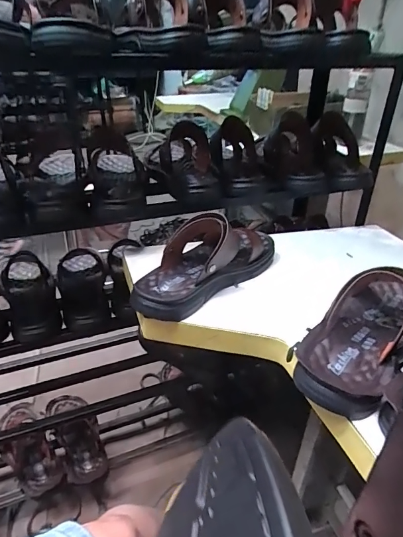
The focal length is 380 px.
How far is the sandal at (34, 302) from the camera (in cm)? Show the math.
Edge pixels: (20, 251), (41, 340)
Actual span: about 18.5 cm
Apparent span = sqrt((41 - 20)^2 + (340 - 251)^2) = 91 px
Depth = focal length * actual span / apparent span = 380 * 18.5 / 91 = 77.3 cm
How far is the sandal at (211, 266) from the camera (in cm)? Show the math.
Edge pixels: (133, 309), (262, 232)
Actual span: about 22.3 cm
Apparent span = sqrt((262 - 133)^2 + (309 - 232)^2) = 150 px
Depth = focal length * actual span / apparent span = 380 * 22.3 / 150 = 56.5 cm
